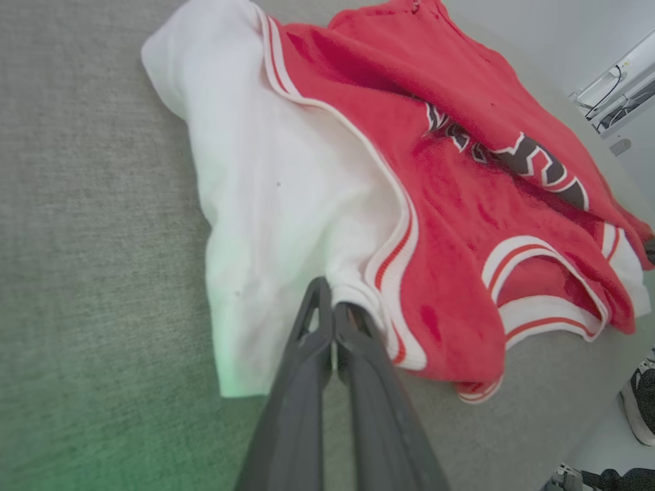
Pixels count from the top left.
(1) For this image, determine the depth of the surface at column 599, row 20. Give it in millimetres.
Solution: 851 millimetres
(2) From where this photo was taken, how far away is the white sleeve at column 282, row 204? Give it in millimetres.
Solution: 118 millimetres
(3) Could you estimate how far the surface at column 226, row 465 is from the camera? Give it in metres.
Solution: 0.098 metres
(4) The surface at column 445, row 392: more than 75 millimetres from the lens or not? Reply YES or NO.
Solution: YES
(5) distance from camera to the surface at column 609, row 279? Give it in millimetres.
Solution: 220 millimetres
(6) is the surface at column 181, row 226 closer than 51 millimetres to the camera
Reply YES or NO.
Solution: NO
